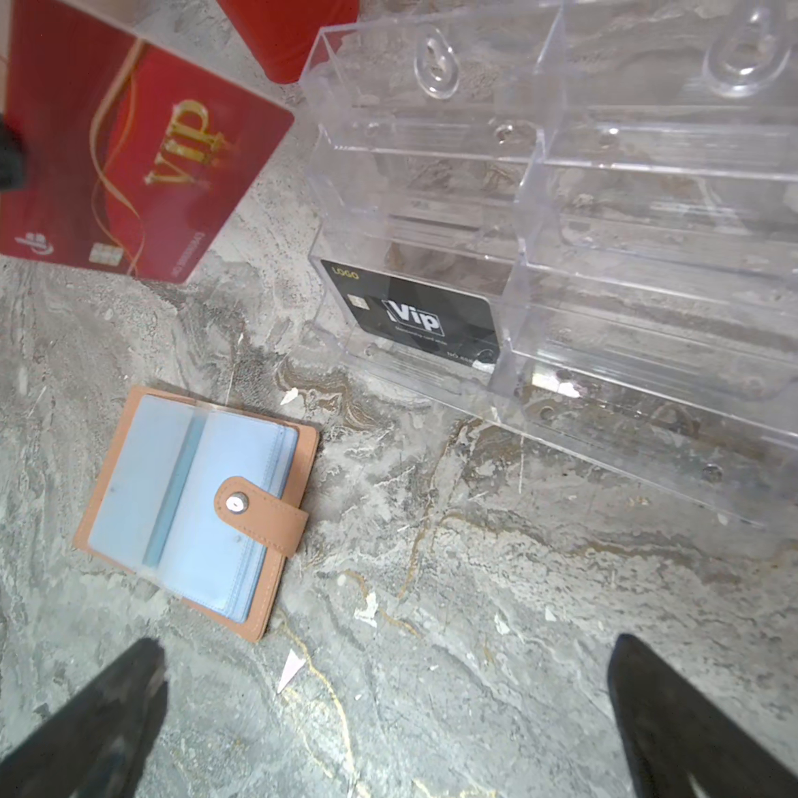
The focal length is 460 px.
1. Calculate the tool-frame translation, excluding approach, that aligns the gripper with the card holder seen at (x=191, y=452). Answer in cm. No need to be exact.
To line the gripper up with the card holder seen at (x=191, y=452) in its own frame, it should move 12cm to the left and 6cm down.
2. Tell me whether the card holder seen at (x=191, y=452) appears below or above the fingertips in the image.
In the image, the card holder seen at (x=191, y=452) is above the fingertips.
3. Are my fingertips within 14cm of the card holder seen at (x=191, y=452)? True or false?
false
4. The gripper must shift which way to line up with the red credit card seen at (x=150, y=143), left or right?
Looks like left.
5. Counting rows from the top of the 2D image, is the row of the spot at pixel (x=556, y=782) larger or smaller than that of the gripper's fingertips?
The row number is larger for the spot at pixel (x=556, y=782).
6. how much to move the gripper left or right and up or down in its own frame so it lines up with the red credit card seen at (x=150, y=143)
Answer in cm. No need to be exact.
It's 6cm to the left and 9cm up in the gripper's frame.
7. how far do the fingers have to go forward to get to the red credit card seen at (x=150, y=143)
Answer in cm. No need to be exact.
Approximately 6cm.
